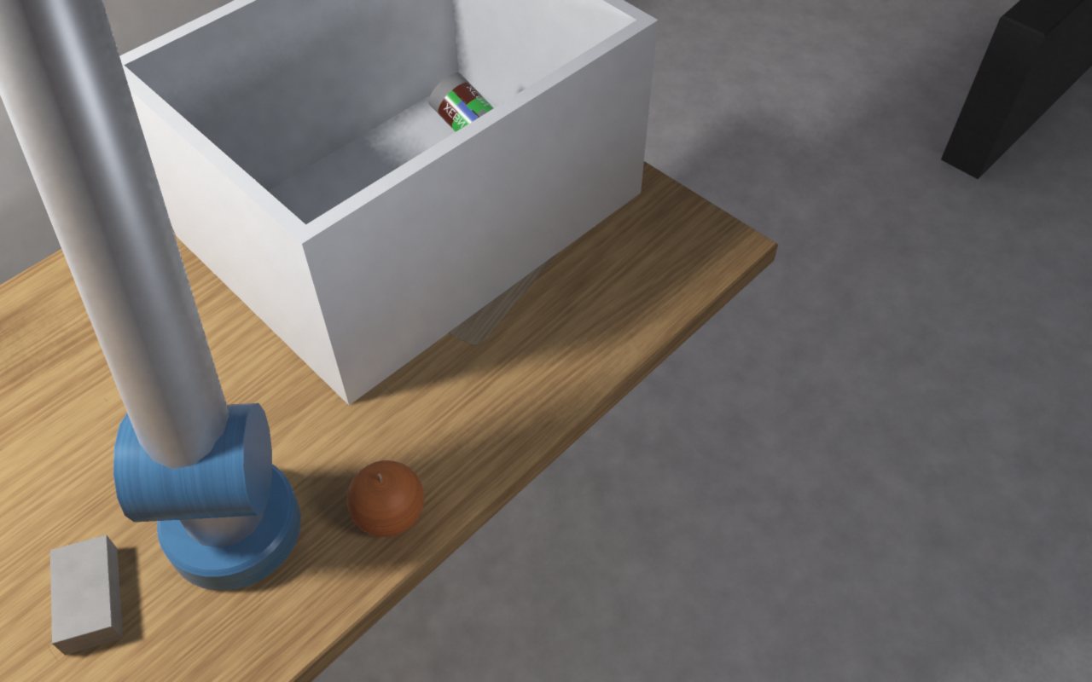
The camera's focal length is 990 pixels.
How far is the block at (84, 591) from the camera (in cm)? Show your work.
True size ≈ 8.6 cm
Edge pixels: (81, 541), (88, 648)
Size in the image = sqrt((88 - 81)^2 + (648 - 541)^2) = 107 px
Distance = focal length * true size / size in the image = 990 * 8.6 / 107 = 79.6 cm
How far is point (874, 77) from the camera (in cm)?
226.9
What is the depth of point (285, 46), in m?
0.990
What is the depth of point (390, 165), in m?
1.111
